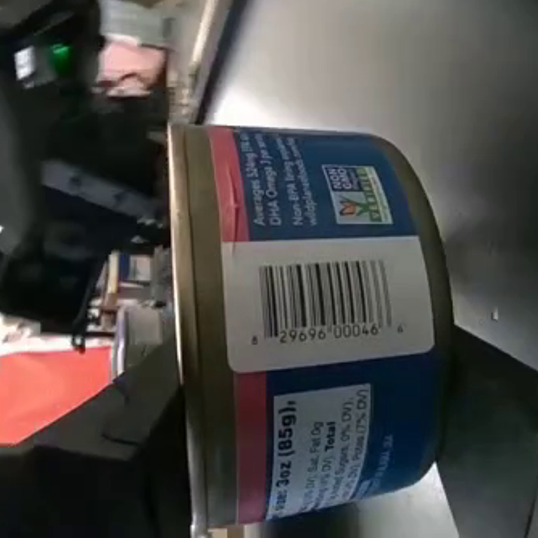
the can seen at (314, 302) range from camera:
80 mm
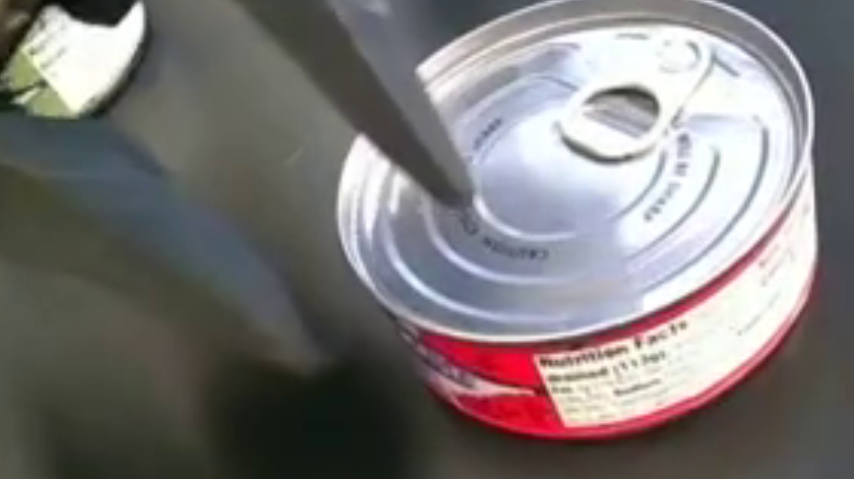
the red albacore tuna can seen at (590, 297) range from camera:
151 mm
